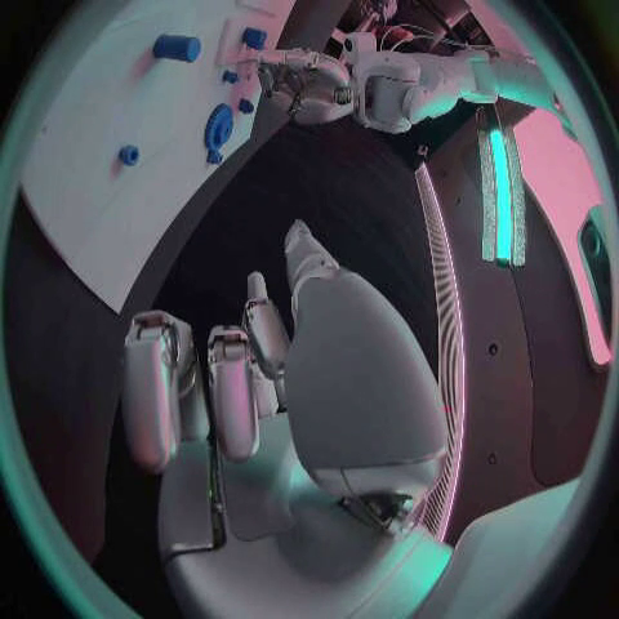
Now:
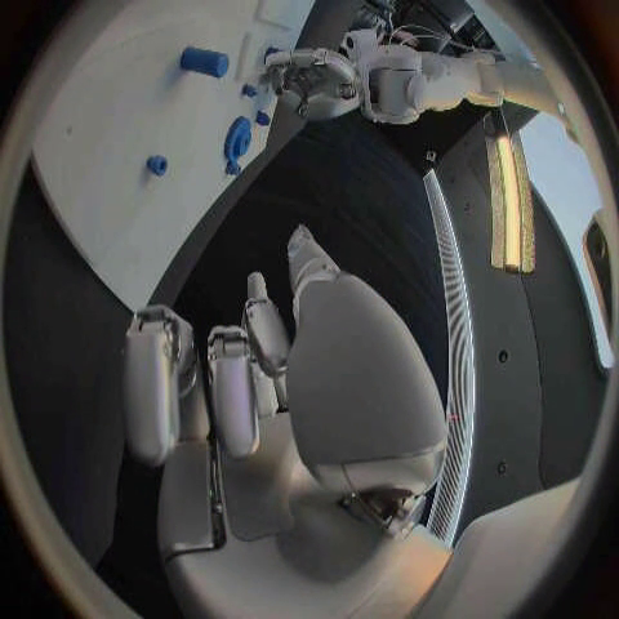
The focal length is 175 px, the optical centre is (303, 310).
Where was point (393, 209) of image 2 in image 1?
[383, 202]
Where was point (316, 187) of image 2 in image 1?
[304, 178]
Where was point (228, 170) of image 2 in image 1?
[210, 159]
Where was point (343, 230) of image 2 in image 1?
[331, 221]
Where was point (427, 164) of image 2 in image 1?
[419, 158]
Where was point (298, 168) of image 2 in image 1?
[286, 159]
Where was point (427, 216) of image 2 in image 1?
[417, 209]
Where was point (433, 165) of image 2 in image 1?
[425, 159]
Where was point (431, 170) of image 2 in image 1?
[422, 165]
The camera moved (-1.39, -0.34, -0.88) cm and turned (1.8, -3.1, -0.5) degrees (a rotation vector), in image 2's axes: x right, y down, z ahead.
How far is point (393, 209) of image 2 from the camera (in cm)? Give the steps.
In image 1: (383, 202)
Lens distortion: too large to triangulate
Depth by eye ≈ 117.6 cm
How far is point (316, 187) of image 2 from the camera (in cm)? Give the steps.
In image 1: (304, 178)
Lens distortion: too large to triangulate
Depth by eye ≈ 88.4 cm
